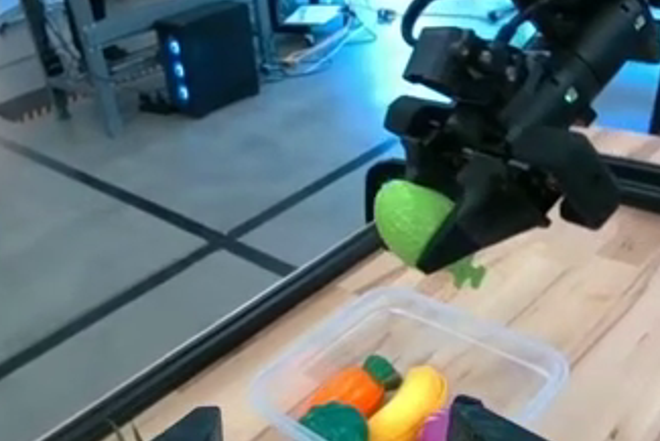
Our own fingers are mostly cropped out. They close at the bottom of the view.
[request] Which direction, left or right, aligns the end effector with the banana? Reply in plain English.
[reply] Right, no doubt.
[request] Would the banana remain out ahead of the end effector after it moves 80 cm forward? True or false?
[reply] false
